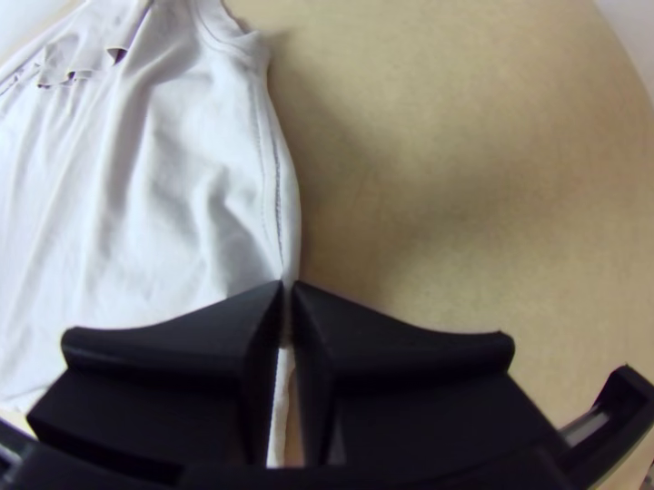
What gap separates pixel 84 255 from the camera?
0.499 ft

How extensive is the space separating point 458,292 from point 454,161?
0.064 meters

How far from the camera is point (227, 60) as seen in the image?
0.482ft

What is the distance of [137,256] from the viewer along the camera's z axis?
0.144 metres

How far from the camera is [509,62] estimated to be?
14.7 centimetres

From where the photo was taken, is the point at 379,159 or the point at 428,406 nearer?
the point at 428,406

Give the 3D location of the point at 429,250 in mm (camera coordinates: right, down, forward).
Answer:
(48, 4, 142)

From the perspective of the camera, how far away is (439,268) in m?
0.141

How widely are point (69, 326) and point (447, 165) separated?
254 mm

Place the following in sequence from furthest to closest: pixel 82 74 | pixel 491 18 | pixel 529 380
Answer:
pixel 82 74, pixel 491 18, pixel 529 380

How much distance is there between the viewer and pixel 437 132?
0.483 ft

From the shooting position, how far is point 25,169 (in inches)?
6.99

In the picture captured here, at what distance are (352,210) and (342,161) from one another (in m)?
0.026

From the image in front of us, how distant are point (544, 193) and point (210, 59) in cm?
20.7

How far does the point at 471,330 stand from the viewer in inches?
5.32

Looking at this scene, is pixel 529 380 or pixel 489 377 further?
pixel 529 380

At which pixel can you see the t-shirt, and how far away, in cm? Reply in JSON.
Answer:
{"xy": [171, 181], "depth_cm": 14.4}

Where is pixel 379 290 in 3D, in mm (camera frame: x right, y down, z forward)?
(24, 21, 142)
